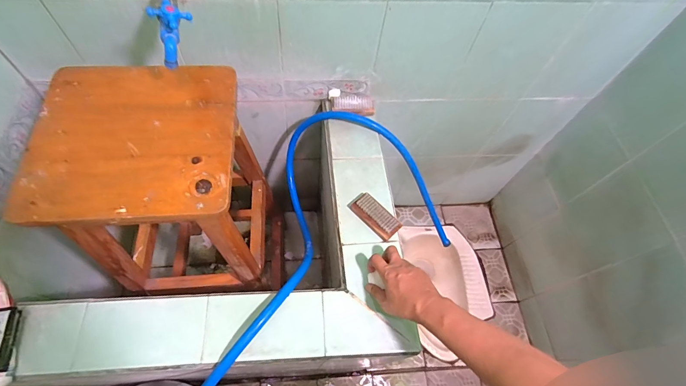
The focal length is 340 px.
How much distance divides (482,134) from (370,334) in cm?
74.0

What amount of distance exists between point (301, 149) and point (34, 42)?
645 millimetres

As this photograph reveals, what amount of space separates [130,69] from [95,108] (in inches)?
3.92

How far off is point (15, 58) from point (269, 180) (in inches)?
26.88

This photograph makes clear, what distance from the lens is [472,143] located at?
1.106 m

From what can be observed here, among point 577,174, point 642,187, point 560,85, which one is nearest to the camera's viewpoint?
point 642,187

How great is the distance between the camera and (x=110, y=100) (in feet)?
1.782

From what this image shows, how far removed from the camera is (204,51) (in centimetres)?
69.2

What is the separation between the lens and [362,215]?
677 mm

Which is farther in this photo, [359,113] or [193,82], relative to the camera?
[359,113]

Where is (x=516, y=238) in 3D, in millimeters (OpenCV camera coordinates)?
(653, 175, 1320)

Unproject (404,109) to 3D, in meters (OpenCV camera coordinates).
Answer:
(0.166, -0.225, 0.941)

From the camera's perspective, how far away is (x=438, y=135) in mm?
1076

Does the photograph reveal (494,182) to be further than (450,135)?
Yes

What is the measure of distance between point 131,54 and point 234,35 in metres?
0.208

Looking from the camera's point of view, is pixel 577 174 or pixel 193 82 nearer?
pixel 193 82

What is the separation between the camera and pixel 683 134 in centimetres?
75.6

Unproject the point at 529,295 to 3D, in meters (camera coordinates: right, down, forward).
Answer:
(0.648, 0.359, 1.212)

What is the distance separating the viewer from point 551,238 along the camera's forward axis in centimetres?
107.7

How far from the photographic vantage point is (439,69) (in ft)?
2.719

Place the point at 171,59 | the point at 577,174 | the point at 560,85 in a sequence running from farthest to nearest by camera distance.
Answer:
the point at 577,174 > the point at 560,85 > the point at 171,59

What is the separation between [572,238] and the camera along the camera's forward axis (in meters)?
1.004

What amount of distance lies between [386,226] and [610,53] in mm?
689
